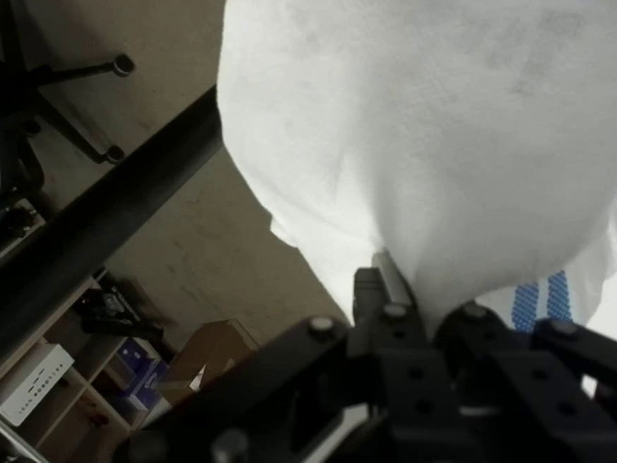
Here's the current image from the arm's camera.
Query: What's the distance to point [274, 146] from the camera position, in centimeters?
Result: 17.2cm.
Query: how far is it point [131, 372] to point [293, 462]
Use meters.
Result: 2.840m.
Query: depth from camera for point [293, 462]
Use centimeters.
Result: 11.0cm.
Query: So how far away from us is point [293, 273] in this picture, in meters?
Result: 2.030m.
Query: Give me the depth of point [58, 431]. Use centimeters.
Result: 252.6cm.
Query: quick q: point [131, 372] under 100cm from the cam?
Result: No.
